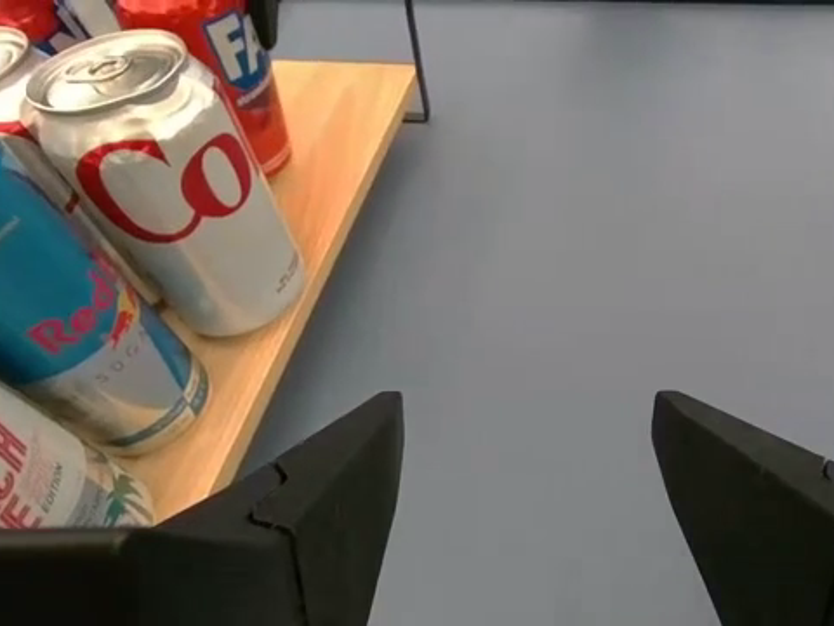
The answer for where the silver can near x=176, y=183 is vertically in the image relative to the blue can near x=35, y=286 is up.
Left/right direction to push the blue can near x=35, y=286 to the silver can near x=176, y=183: right.
